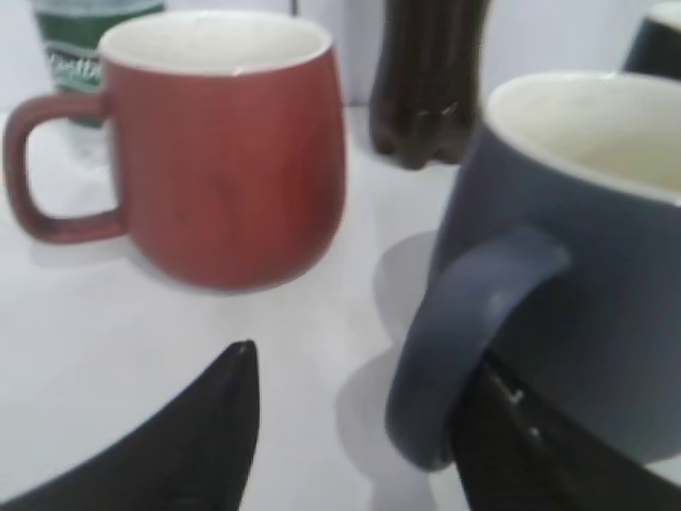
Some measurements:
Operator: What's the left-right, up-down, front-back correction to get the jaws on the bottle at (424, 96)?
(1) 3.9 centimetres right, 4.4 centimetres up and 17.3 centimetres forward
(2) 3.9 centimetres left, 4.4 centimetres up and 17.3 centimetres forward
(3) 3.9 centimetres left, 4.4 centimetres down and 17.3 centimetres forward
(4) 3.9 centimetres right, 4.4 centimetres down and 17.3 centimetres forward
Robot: (1)
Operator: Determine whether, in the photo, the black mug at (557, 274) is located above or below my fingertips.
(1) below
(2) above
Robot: (2)
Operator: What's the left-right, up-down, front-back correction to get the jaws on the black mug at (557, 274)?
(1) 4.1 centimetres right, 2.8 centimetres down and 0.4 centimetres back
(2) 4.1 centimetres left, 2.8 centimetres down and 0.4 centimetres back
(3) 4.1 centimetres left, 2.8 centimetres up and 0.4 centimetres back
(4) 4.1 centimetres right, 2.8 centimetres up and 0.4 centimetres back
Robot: (4)
